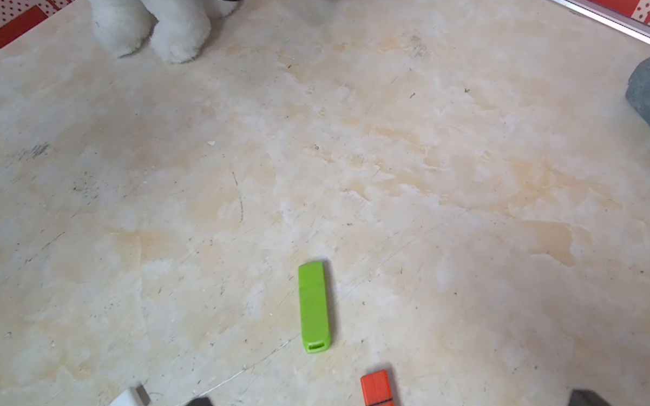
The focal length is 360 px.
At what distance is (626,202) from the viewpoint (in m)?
0.227

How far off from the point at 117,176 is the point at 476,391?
13.56 inches

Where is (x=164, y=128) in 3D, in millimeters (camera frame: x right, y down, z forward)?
(-148, -65, 381)

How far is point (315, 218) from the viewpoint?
11.49 inches

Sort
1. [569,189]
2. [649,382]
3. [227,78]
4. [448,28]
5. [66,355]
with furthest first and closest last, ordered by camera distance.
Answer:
[227,78] > [448,28] > [66,355] > [569,189] > [649,382]

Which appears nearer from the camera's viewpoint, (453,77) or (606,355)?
(606,355)

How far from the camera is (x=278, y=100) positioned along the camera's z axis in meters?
0.360

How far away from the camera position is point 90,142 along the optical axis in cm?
39.7

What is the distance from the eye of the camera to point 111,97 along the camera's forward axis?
0.422m

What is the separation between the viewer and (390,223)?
0.273 metres

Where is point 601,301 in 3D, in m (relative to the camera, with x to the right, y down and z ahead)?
(0.178, 0.060, 0.205)

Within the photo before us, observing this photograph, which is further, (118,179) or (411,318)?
(118,179)

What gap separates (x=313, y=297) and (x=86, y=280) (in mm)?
191

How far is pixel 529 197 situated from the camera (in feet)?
0.819

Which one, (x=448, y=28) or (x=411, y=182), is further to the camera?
(x=448, y=28)

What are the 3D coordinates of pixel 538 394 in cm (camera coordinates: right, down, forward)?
(12.8, 10.8, 19.5)

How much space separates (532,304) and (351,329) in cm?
12.2

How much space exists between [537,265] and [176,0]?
0.386m

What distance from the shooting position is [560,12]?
319 millimetres

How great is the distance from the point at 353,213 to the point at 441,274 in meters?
0.081

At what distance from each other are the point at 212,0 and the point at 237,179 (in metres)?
0.197

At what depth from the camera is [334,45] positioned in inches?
14.76

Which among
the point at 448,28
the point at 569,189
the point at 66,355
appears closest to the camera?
the point at 569,189
